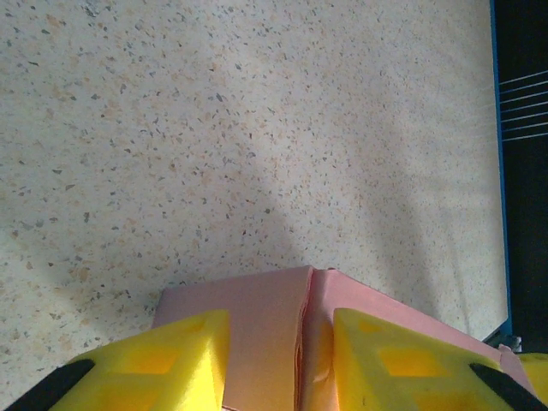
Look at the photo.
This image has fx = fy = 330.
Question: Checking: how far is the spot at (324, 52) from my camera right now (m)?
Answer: It's 0.262 meters away.

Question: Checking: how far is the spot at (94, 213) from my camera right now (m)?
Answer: It's 0.146 meters away.

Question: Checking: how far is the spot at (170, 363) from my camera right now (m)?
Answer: It's 0.072 meters away.

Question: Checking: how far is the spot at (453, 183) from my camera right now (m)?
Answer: It's 0.430 meters away.

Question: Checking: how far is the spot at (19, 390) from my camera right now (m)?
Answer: It's 0.125 meters away.

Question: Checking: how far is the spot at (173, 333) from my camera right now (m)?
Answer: It's 0.076 meters away.

